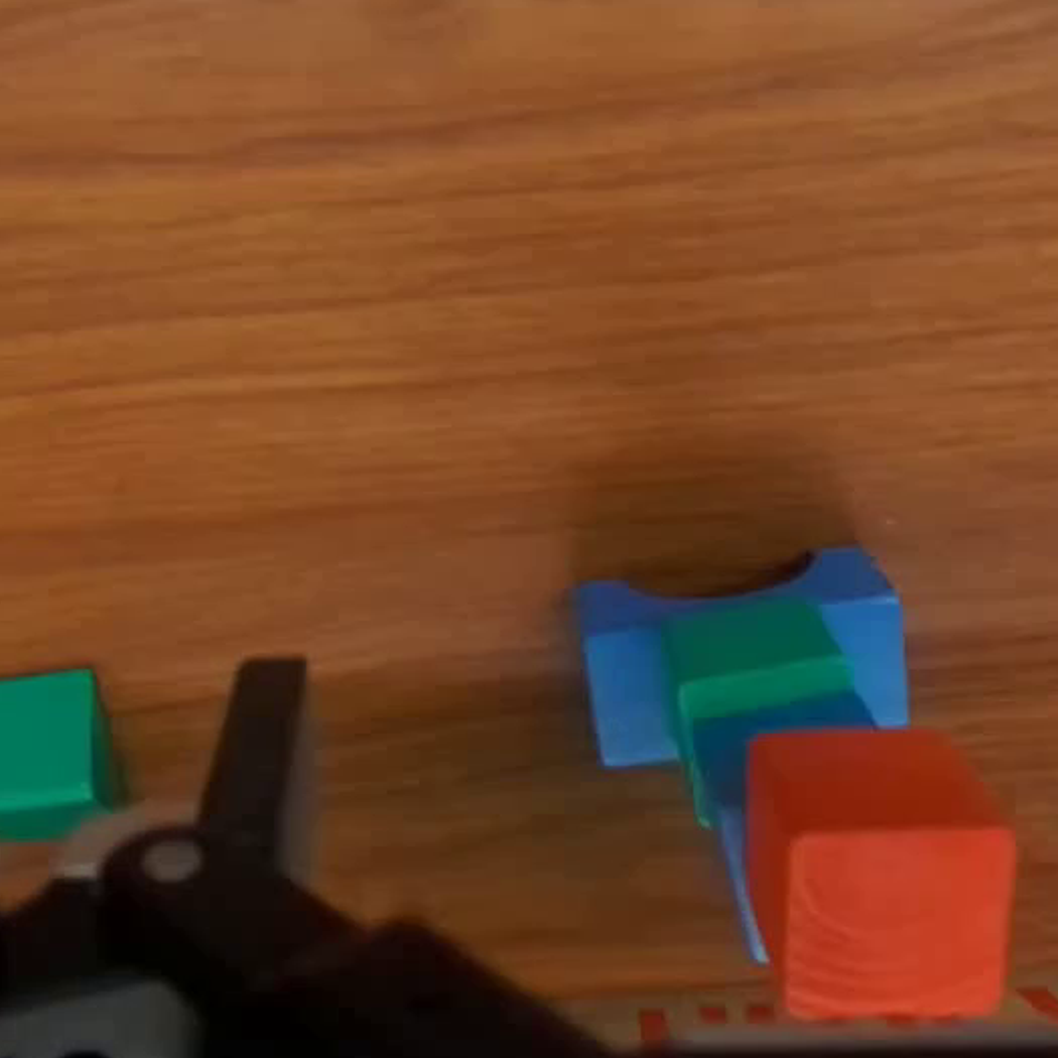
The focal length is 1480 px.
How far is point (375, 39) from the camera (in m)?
0.277
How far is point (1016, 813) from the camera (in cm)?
32.9
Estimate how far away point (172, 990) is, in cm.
10.7
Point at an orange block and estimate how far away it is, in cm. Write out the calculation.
Pixel: (875, 825)
Edge pixels: (748, 875), (1012, 871)
Apparent size = sqrt((1012 - 748)^2 + (875 - 871)^2) = 264 px
Actual size ≈ 3.6 cm
Distance from the camera = focal length * actual size / apparent size = 1480 * 3.6 / 264 = 20.2 cm
